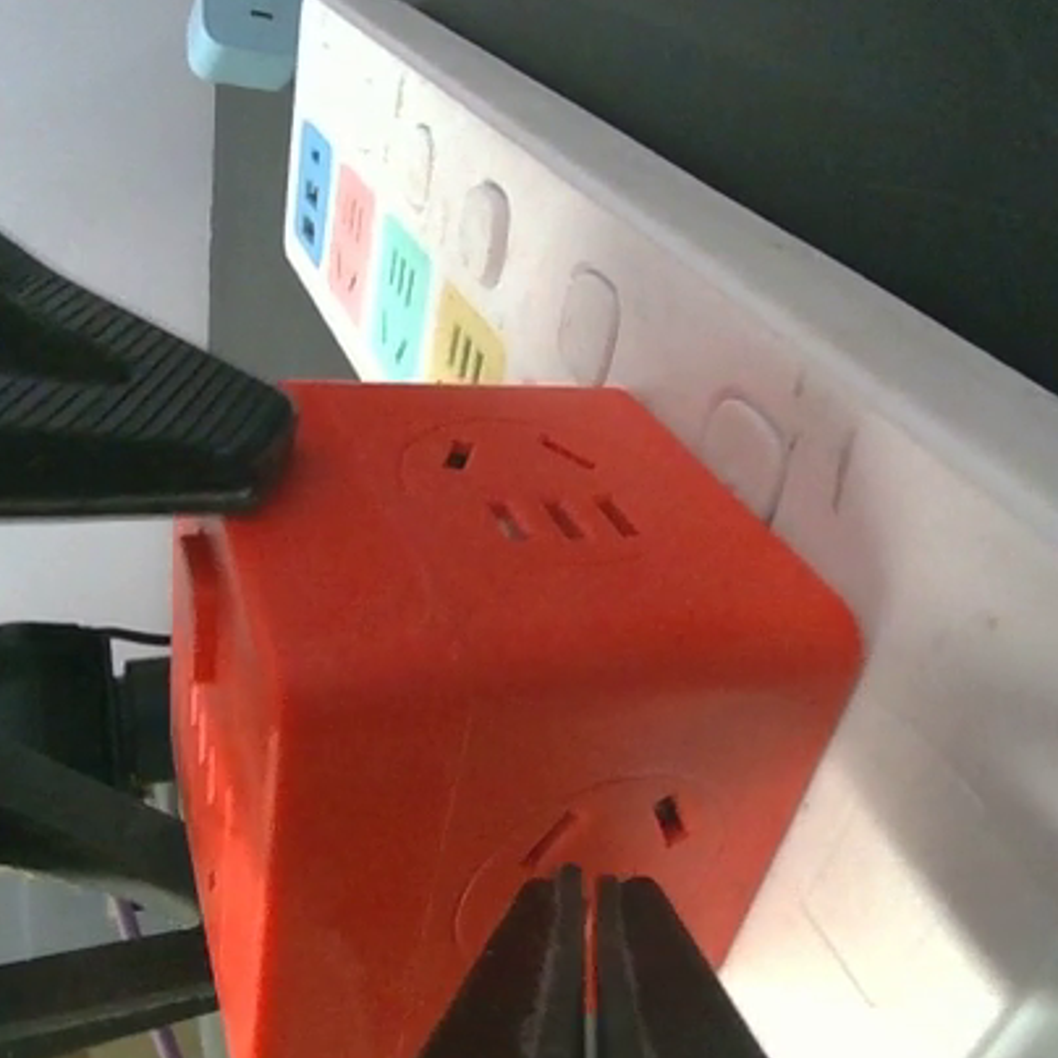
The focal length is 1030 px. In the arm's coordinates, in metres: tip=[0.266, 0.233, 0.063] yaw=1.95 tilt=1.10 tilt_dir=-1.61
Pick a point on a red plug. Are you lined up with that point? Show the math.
Red plug: pixel (504, 648)
Spot straight below the gripper: (817, 874)
Error right in the picture: about 0.004 m
Error up in the picture: about 0.027 m
Picture right, in the arm's axes = (cos(yaw), sin(yaw)) = (cos(1.95), sin(1.95)) = (-0.370, 0.929)
Picture up, in the arm's axes = (-sin(yaw), cos(yaw)) = (-0.929, -0.370)
Move = error right * picture right + error up * picture up = 0.004 * (-0.370, 0.929) + 0.027 * (-0.929, -0.370) = (-0.027, -0.006) m
Target = tip + move = (0.266, 0.233) + (-0.027, -0.006) = (0.239, 0.227) m
Distance to move = sqrt((-0.027)^2 + (-0.006)^2) = 0.028 m
Lined up (within 0.02 m)? 0.028 >= 0.02, so no
